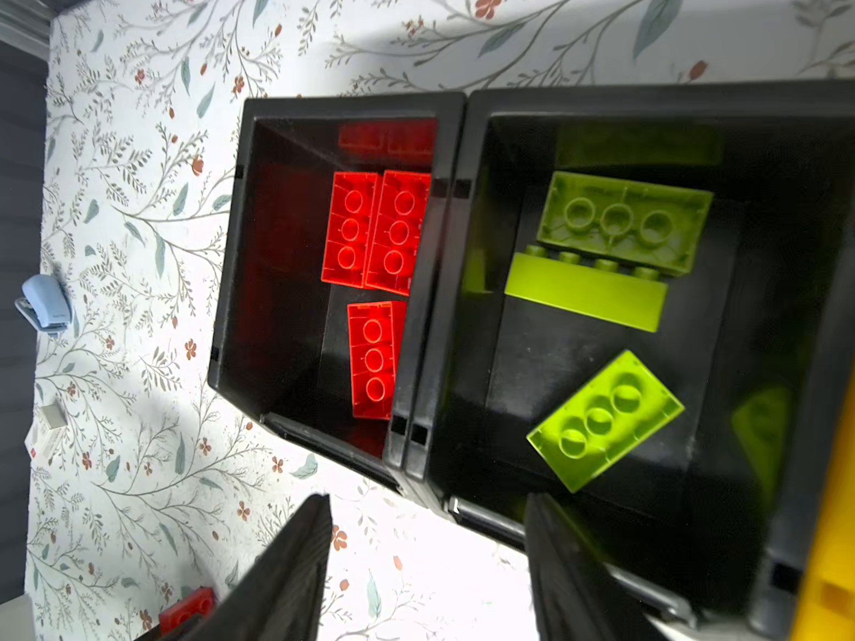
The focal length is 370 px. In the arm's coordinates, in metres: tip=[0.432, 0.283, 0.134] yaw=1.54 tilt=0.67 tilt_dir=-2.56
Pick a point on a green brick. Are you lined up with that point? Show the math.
Green brick: pixel (624, 403)
Where the gripper would land if lowered vertically: (522, 422)
Offset right in the image: about 0.050 m
Offset up in the image: about 0.015 m
Image right, in the arm's axes = (cos(yaw), sin(yaw)) = (cos(1.54), sin(1.54)) = (0.031, 1.000)
Image up, in the arm's axes = (-sin(yaw), cos(yaw)) = (-1.000, 0.031)
Move = offset right * image right + offset up * image up = 0.050 * (0.031, 1.000) + 0.015 * (-1.000, 0.031) = (-0.013, 0.050) m
New position = tip + move = (0.432, 0.283) + (-0.013, 0.050) = (0.419, 0.333) m
Distance to move = sqrt((-0.013)^2 + 0.050^2) = 0.052 m
Lined up (within 0.02 m)? 0.052 >= 0.02, so no
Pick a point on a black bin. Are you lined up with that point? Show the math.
Black bin: pixel (799, 151)
Where the gripper would land if lowered vertically: (522, 422)
Offset right in the image: about 0.098 m
Offset up in the image: about 0.097 m
Image right, in the arm's axes = (cos(yaw), sin(yaw)) = (cos(1.54), sin(1.54)) = (0.031, 1.000)
Image up, in the arm's axes = (-sin(yaw), cos(yaw)) = (-1.000, 0.031)
Move = offset right * image right + offset up * image up = 0.098 * (0.031, 1.000) + 0.097 * (-1.000, 0.031) = (-0.094, 0.101) m
New position = tip + move = (0.432, 0.283) + (-0.094, 0.101) = (0.338, 0.384) m
Distance to move = sqrt((-0.094)^2 + 0.101^2) = 0.138 m
Lined up (within 0.02 m)? 0.138 >= 0.02, so no
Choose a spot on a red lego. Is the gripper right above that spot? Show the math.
Red lego: pixel (406, 187)
Where the gripper would land if lowered vertically: (522, 422)
Offset right in the image: about -0.059 m
Offset up in the image: about 0.121 m
Image right, in the arm's axes = (cos(yaw), sin(yaw)) = (cos(1.54), sin(1.54)) = (0.031, 1.000)
Image up, in the arm's axes = (-sin(yaw), cos(yaw)) = (-1.000, 0.031)
Move = offset right * image right + offset up * image up = -0.059 * (0.031, 1.000) + 0.121 * (-1.000, 0.031) = (-0.123, -0.055) m
New position = tip + move = (0.432, 0.283) + (-0.123, -0.055) = (0.309, 0.228) m
Distance to move = sqrt((-0.123)^2 + (-0.055)^2) = 0.135 m
Lined up (within 0.02 m)? 0.135 >= 0.02, so no
